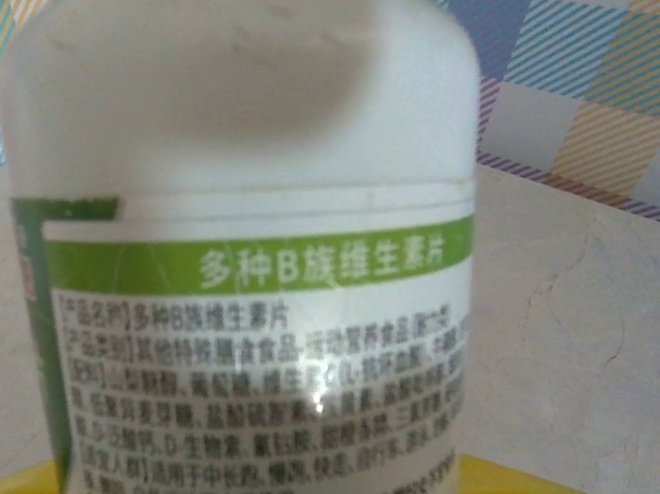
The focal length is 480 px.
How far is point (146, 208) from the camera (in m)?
0.04
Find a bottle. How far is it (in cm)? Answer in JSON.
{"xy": [240, 166], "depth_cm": 4.5}
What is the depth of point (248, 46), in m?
0.04
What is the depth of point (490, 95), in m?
0.57
